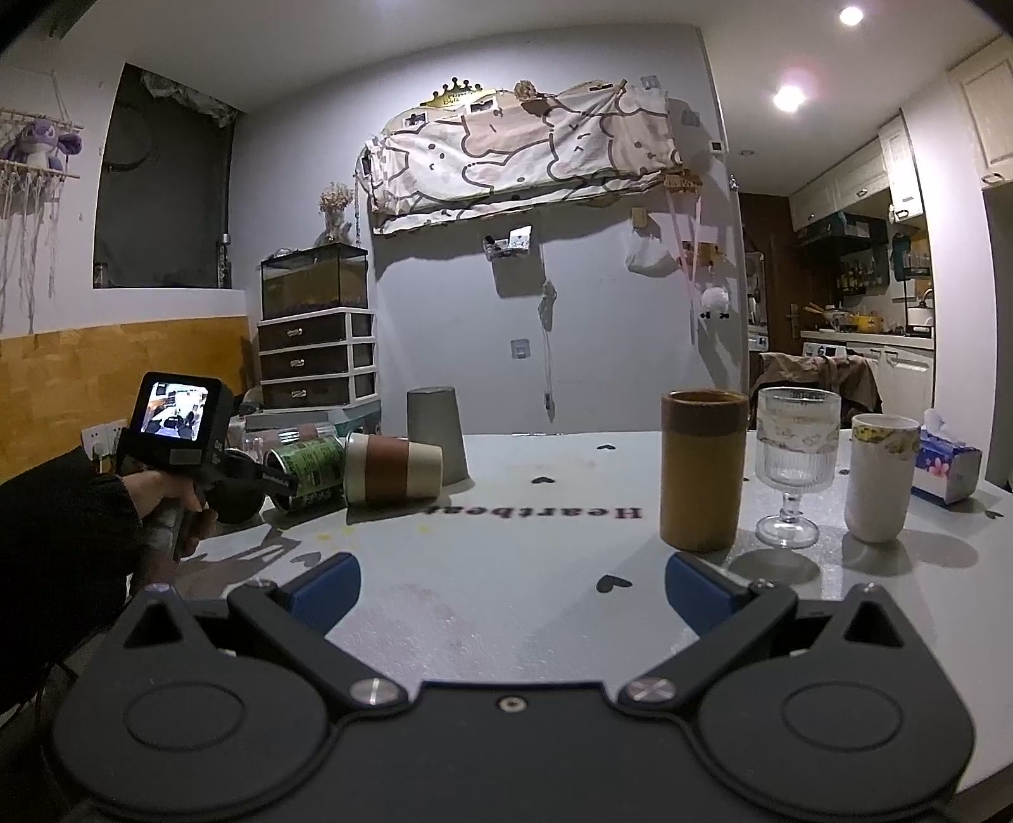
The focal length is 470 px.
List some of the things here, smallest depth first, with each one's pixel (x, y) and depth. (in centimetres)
1. white ceramic cup: [885, 448]; 28.5 cm
2. clear glass goblet: [798, 434]; 31.3 cm
3. brown cylindrical cup: [704, 432]; 32.9 cm
4. brown striped paper cup: [380, 470]; 47.6 cm
5. green can: [317, 463]; 48.2 cm
6. white plastic bag: [647, 255]; 124.9 cm
7. glass fish tank: [330, 275]; 125.7 cm
8. brown drawer cabinet: [291, 333]; 126.9 cm
9. brown drawer cabinet: [328, 359]; 127.3 cm

